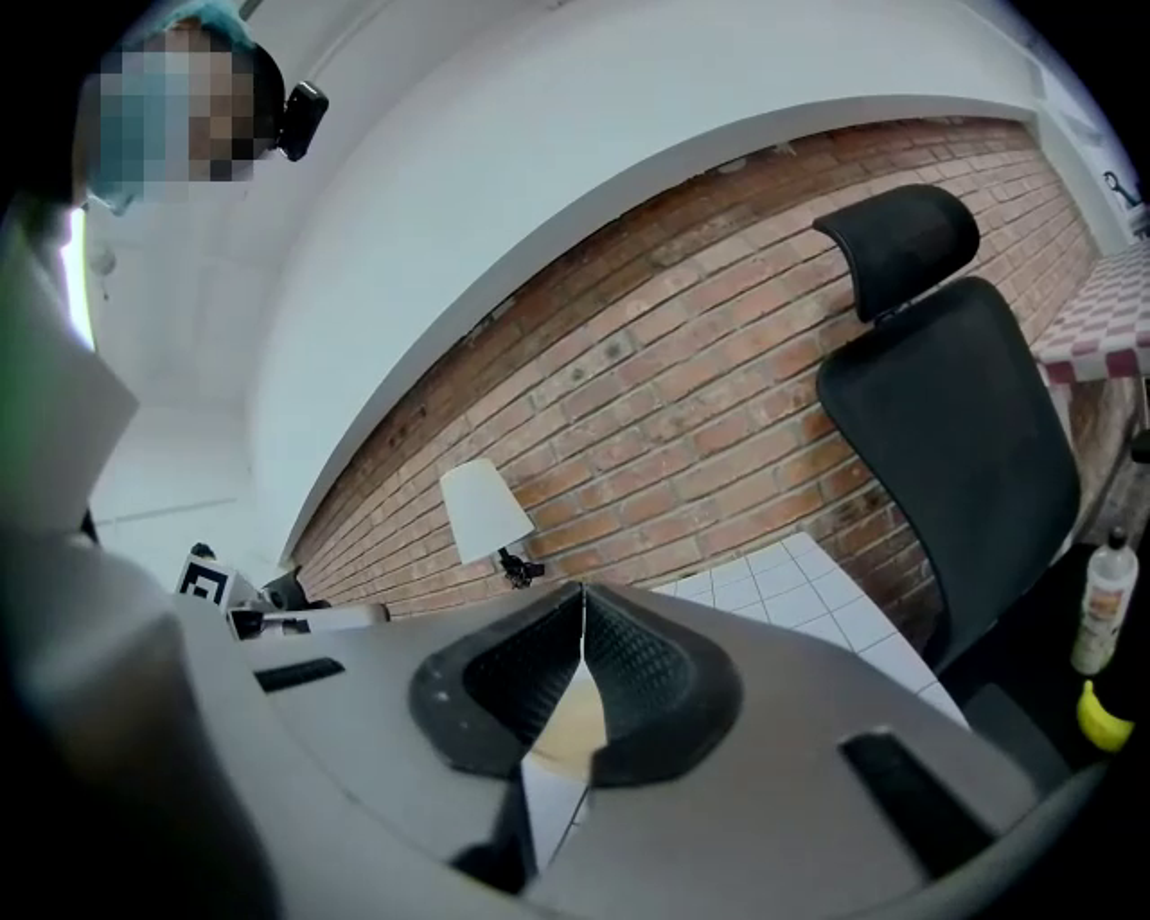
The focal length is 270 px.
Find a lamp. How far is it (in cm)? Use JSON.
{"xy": [486, 516], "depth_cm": 47.6}
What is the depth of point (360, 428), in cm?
69.8
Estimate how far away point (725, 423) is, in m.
0.450
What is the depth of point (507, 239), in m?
0.414
